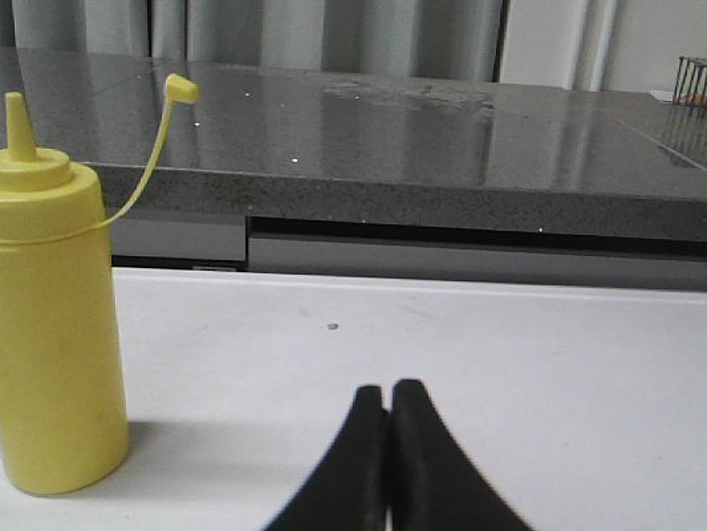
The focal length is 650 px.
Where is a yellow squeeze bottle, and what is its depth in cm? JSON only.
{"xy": [40, 276], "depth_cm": 29.5}
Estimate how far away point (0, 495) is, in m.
0.34
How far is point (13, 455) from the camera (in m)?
0.32
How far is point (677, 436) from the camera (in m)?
0.42
